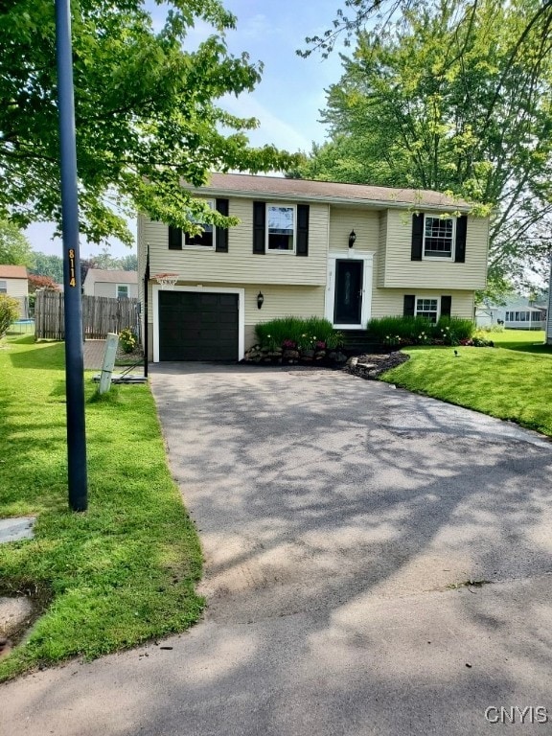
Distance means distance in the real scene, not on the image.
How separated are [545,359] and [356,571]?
1067 cm

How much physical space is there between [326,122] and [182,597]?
29.4 m

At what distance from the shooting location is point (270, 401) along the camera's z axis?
28.8ft

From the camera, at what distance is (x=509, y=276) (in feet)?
95.0

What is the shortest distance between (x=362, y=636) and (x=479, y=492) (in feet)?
8.52

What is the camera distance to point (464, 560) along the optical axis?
3238 millimetres

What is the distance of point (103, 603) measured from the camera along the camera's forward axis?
8.55 feet

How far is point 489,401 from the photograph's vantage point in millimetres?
8297

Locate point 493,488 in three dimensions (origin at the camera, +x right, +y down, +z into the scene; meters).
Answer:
(2.15, 1.19, 4.62)

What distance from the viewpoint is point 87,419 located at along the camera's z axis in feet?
21.5

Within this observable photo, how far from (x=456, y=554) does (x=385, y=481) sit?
57.6 inches

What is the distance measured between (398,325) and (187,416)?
10087mm

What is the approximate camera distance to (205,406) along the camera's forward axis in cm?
815

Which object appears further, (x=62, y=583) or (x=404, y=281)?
(x=404, y=281)

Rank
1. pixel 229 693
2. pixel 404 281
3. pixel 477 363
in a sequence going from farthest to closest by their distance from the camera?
pixel 404 281, pixel 477 363, pixel 229 693

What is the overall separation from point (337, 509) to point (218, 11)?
7.45m

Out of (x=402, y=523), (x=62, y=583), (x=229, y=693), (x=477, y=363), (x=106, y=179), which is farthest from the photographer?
(x=477, y=363)

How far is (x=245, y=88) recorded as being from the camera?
6.30 metres

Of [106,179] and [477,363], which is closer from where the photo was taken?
[106,179]

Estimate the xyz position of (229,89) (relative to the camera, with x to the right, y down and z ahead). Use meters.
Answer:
(-0.62, -3.74, 6.28)

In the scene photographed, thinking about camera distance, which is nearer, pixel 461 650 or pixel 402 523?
pixel 461 650

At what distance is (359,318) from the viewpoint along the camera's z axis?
54.4 feet

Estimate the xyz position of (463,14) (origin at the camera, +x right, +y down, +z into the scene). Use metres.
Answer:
(3.88, -7.32, 9.70)
